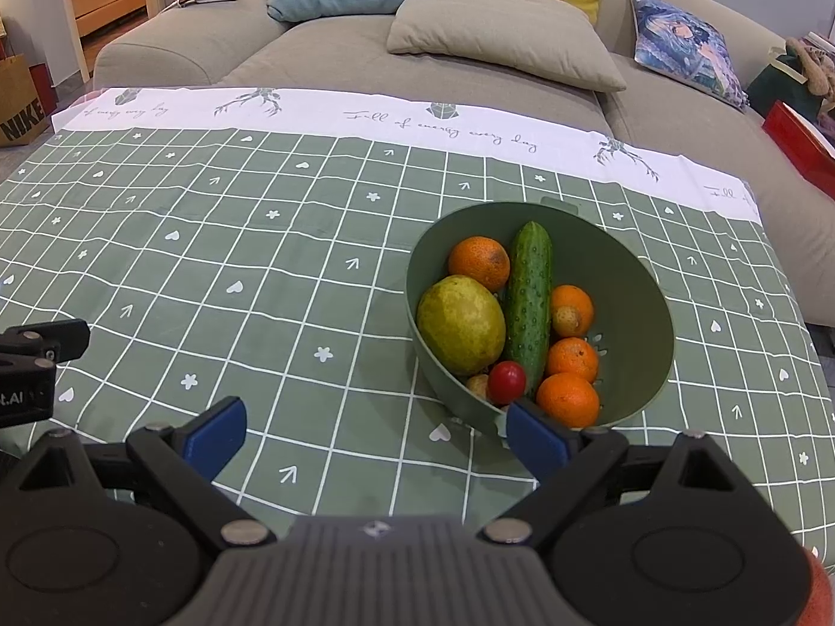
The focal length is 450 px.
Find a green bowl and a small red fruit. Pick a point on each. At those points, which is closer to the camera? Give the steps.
Green bowl: pixel (631, 332), depth ~ 31.0 cm
Small red fruit: pixel (505, 380), depth ~ 27.7 cm
Depths: 27.7 < 31.0
Closer to the camera: small red fruit
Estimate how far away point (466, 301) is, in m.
0.294
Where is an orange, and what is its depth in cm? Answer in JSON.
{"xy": [565, 396], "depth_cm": 27.1}
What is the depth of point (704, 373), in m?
0.331
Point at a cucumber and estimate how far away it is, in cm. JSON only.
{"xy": [529, 286], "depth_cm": 32.0}
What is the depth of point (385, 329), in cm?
35.8
